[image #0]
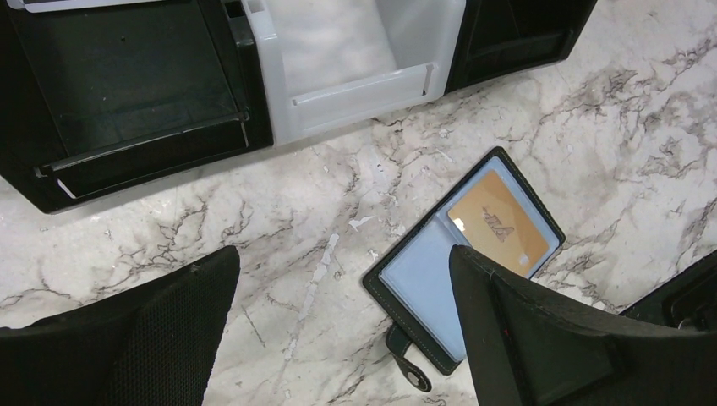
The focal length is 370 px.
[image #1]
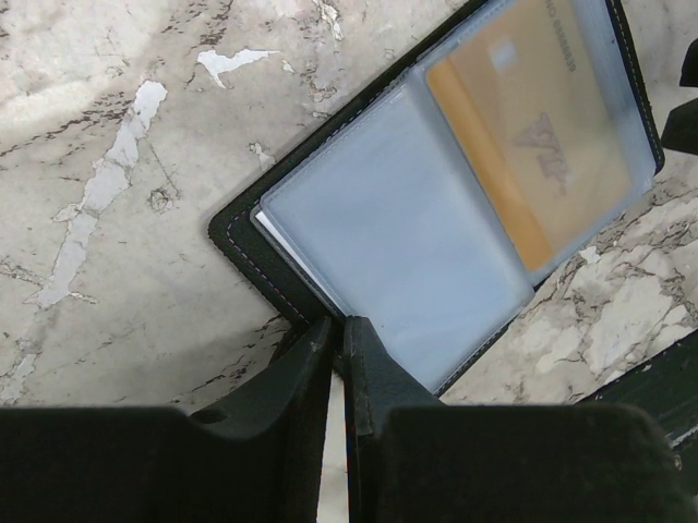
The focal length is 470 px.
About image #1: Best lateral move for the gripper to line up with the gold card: right.
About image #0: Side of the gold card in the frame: right.
